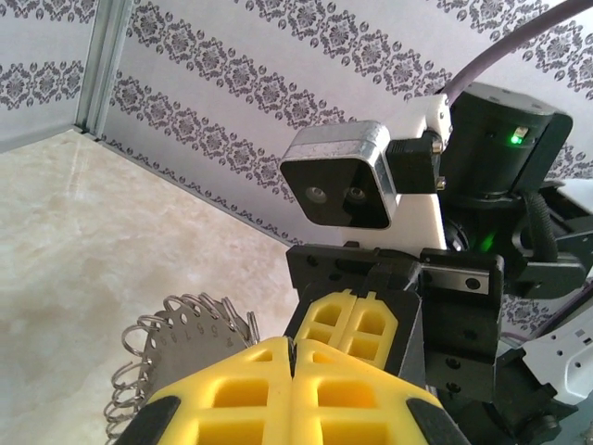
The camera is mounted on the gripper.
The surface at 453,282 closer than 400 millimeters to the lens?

Yep

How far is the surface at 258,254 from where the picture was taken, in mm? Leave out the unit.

605

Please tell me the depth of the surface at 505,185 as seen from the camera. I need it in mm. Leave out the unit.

206

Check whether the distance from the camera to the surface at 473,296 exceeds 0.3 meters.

Nope

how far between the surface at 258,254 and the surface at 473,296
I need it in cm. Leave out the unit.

46.2

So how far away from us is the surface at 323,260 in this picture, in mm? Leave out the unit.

186

